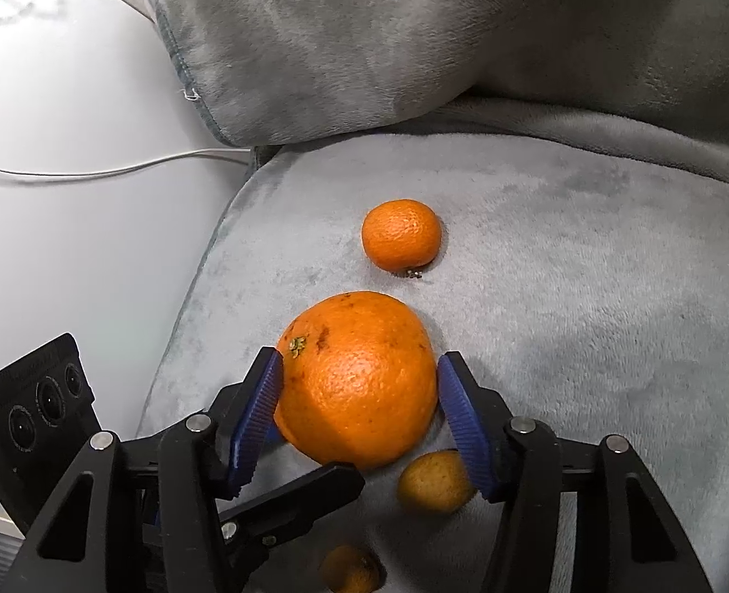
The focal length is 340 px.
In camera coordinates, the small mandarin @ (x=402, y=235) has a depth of 0.15m.
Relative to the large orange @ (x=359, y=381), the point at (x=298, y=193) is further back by 0.14m.
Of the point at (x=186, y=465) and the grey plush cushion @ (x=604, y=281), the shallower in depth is the point at (x=186, y=465).
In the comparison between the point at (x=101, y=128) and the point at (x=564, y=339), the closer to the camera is the point at (x=564, y=339).
